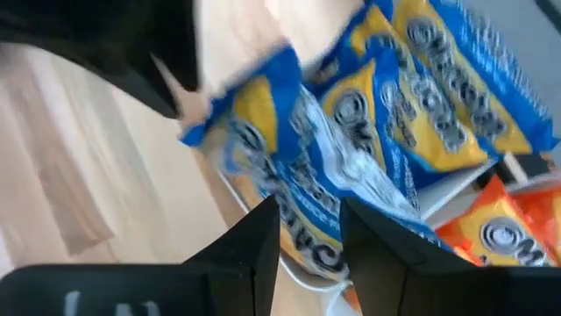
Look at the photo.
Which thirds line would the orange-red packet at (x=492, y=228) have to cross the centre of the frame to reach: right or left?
left

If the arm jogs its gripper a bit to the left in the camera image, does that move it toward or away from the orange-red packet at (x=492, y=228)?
away from

